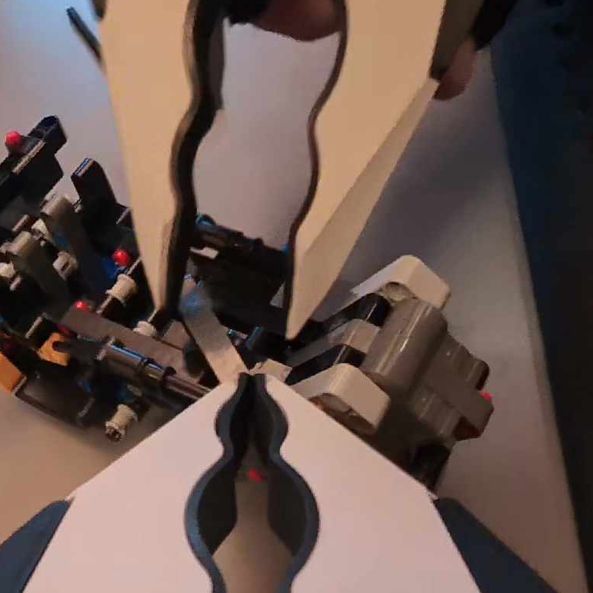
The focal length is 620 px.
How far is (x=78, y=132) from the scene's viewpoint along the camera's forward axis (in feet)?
1.01

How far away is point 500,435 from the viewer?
0.696 feet

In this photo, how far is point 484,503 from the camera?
0.20 m

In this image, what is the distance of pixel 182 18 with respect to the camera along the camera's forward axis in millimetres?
150

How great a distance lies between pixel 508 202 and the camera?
0.907ft

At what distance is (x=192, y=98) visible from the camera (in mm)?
151

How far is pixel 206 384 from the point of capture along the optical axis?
6.39 inches
